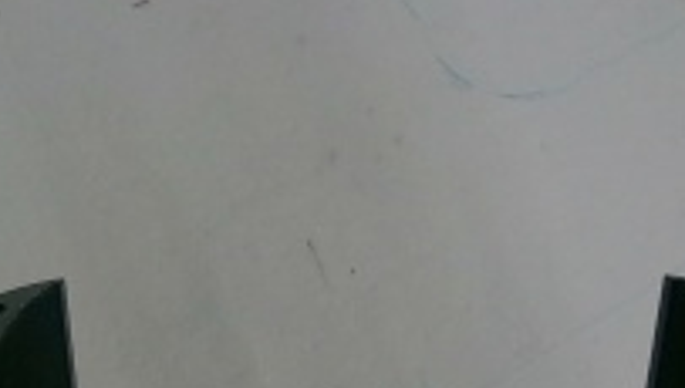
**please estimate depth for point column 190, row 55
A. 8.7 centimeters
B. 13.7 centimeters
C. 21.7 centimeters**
C. 21.7 centimeters

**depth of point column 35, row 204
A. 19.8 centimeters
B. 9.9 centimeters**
A. 19.8 centimeters

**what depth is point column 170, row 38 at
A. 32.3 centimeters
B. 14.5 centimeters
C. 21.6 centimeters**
C. 21.6 centimeters

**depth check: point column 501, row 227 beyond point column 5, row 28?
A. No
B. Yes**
B. Yes

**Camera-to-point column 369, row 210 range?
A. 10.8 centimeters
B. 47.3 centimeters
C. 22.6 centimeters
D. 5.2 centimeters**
C. 22.6 centimeters

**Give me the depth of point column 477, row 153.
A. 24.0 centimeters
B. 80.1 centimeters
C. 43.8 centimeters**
A. 24.0 centimeters

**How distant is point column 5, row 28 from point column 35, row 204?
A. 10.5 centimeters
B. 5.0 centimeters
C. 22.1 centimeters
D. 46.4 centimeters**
B. 5.0 centimeters

